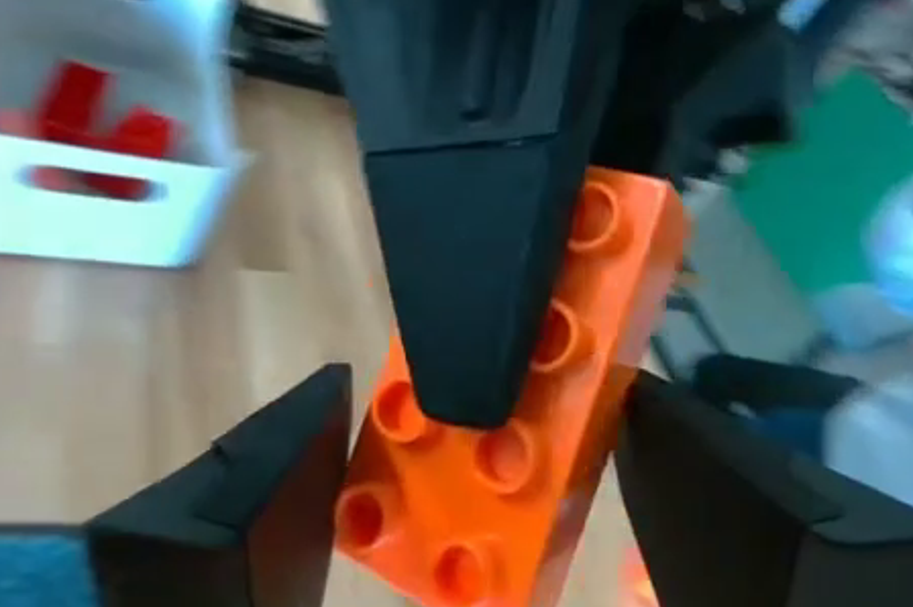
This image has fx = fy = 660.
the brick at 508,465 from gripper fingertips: 2.3 cm
